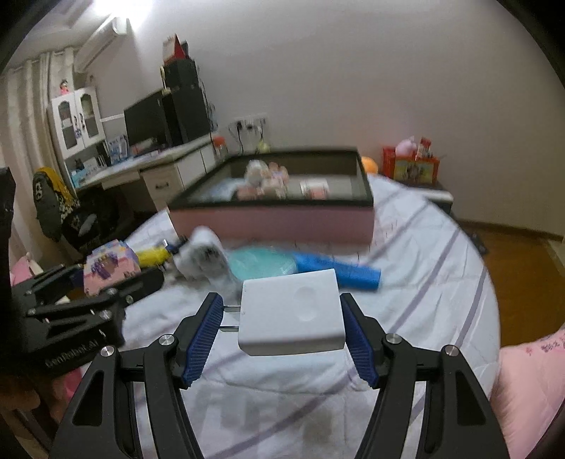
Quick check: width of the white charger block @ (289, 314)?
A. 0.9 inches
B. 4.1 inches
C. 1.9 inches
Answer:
C
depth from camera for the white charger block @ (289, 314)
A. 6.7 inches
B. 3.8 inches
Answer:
B
